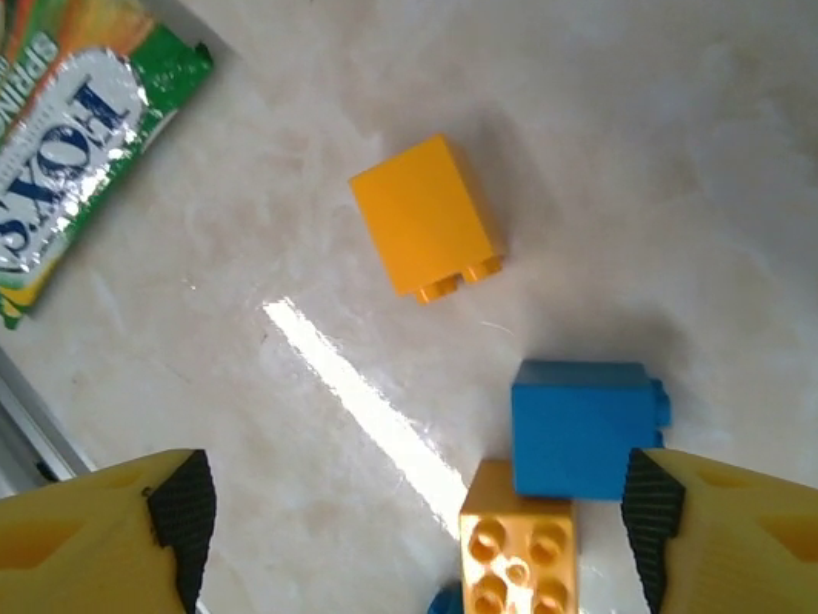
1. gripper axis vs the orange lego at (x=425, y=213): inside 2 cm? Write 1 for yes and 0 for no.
1
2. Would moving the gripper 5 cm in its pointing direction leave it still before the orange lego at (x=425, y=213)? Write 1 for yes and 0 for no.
1
